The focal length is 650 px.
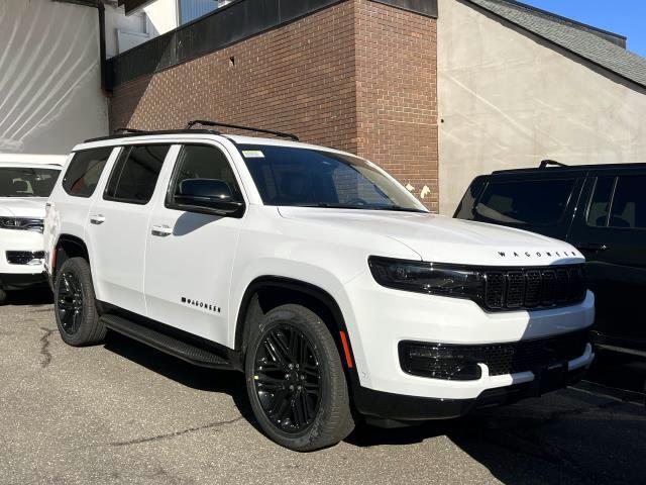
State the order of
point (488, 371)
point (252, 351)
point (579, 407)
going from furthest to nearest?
1. point (579, 407)
2. point (252, 351)
3. point (488, 371)

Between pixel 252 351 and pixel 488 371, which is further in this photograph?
pixel 252 351

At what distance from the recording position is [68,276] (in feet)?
19.7

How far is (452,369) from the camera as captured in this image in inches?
128

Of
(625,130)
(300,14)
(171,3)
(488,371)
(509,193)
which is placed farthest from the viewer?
(171,3)

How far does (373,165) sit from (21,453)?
337cm

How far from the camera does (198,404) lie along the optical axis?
457cm

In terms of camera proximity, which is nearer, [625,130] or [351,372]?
[351,372]

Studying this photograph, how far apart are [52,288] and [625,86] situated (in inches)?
293

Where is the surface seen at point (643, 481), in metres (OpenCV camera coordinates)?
(1.75, 1.30, 3.54)

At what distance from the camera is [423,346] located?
3213 mm

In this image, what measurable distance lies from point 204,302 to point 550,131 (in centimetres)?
685

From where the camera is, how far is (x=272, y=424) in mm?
3854

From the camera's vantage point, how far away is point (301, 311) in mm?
3695

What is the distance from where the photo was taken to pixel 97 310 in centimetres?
572

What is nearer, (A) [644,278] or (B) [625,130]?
(A) [644,278]

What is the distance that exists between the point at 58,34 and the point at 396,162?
426 inches

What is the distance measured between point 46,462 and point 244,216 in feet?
5.90

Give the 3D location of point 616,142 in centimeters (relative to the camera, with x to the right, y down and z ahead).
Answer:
(395, -134, 873)

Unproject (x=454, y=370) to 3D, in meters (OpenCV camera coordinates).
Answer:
(0.66, 0.64, 3.25)

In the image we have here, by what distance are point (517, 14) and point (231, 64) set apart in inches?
210

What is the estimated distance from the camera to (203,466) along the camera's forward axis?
3564mm

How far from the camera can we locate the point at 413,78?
10.6 meters
